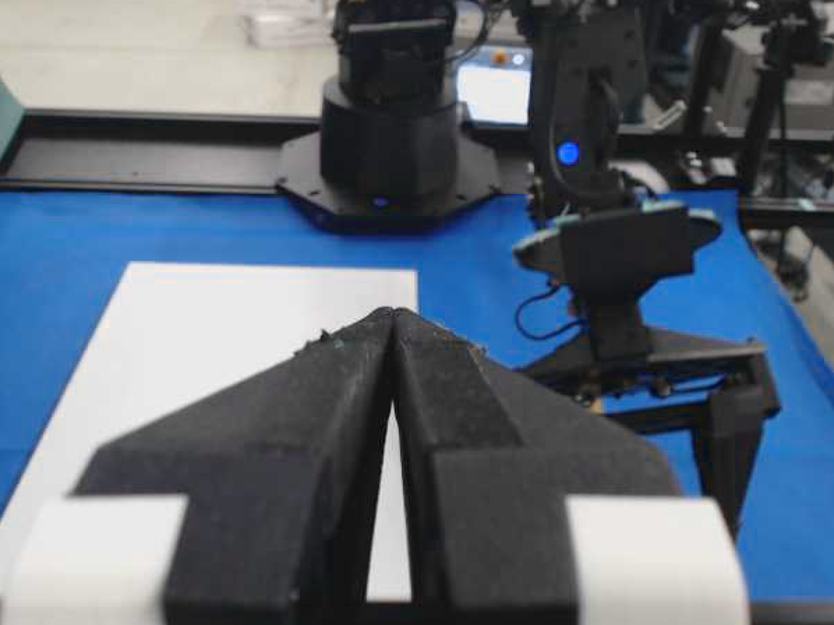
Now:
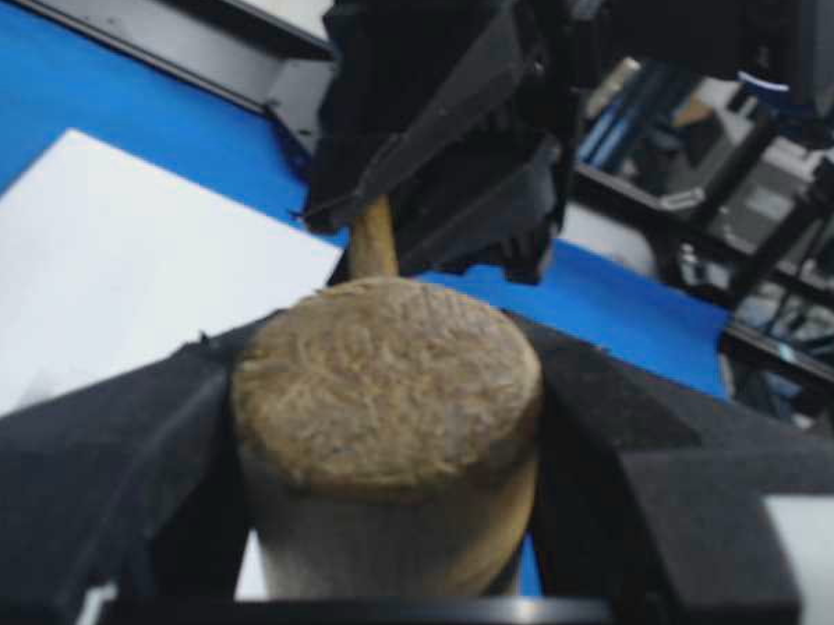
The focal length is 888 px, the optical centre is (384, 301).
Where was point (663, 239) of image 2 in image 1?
[666, 156]
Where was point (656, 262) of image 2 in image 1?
[664, 179]
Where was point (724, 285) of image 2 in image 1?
[732, 171]
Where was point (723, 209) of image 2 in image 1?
[707, 109]
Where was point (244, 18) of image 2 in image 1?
[239, 127]
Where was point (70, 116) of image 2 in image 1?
[127, 254]
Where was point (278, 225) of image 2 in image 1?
[315, 270]
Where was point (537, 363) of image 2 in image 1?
moved
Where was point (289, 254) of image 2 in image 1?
[331, 288]
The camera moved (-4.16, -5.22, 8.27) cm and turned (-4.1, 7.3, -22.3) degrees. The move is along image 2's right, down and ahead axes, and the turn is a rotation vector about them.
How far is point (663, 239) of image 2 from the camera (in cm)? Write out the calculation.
In image 1: (666, 156)
Lens distortion: small
Corrected for the turn = (666, 156) rotated by (4.1, -7.3, 22.3) degrees = (595, 192)
Parallax in x = 595 - 663 = -68 px
Pixels from centre = 595 - 384 = 211 px
Depth = (focal length · move right - pixels from centre · move ahead) / parallax = (888 · (-4.16) - 211 · 8.27) / (-68) = (-3694.08 - 1744.97) / (-68) = -5439.05 / (-68) = 80.0 cm
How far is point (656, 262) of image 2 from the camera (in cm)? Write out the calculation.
In image 1: (664, 179)
Lens distortion: small
Corrected for the turn = (664, 179) rotated by (4.1, -7.3, 22.3) degrees = (584, 212)
Parallax in x = 584 - 656 = -72 px
Pixels from centre = 584 - 384 = 200 px
Depth = (focal length · move right - pixels from centre · move ahead) / parallax = (888 · (-4.16) - 200 · 8.27) / (-72) = (-3694.08 - 1654) / (-72) = -5348.08 / (-72) = 74.3 cm
